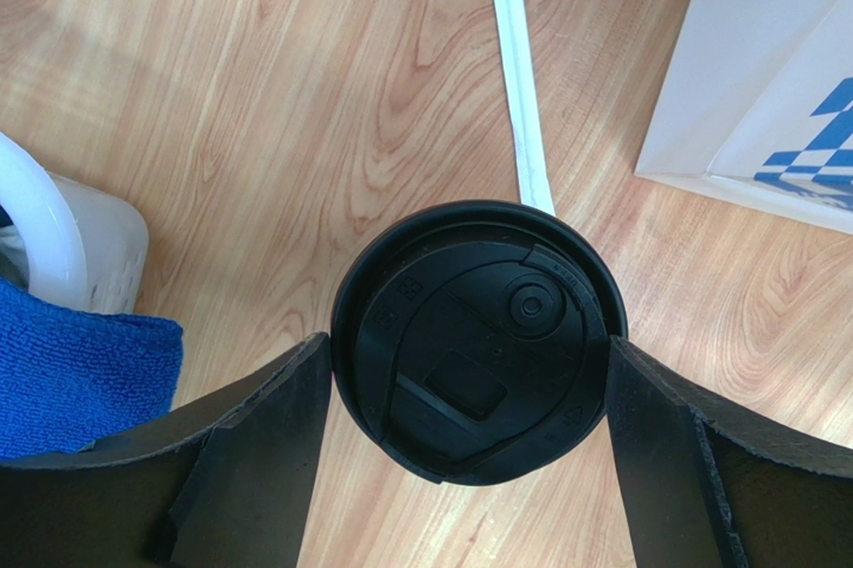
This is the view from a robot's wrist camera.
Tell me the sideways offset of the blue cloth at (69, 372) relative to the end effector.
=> Left by 103 millimeters
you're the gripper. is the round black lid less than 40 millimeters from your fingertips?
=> Yes
